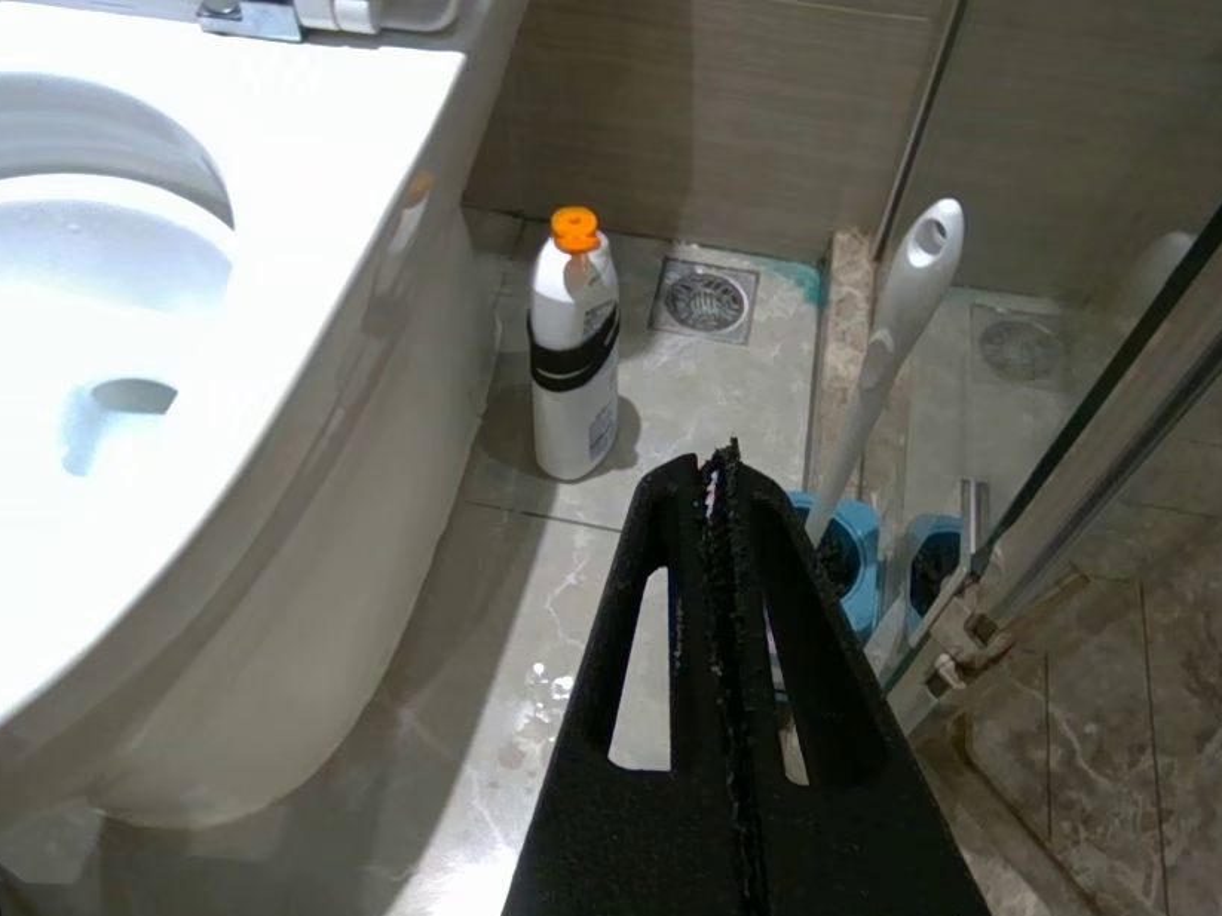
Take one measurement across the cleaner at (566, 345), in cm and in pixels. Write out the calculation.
Physical size ≈ 6.9 cm
Endpoints: (529, 345), (618, 345)
Size in the image = 618 − 529 = 89 px
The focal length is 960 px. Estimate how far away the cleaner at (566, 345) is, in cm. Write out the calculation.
Distance = focal length × physical size ÷ size in the image = 960 × 6.9 ÷ 89 = 74.4 cm
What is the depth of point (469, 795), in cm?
71.2
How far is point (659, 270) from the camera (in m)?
0.977
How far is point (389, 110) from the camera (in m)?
0.492
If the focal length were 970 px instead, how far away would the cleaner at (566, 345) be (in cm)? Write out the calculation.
Distance = focal length × physical size ÷ size in the image = 970 × 6.9 ÷ 89 = 75.2 cm
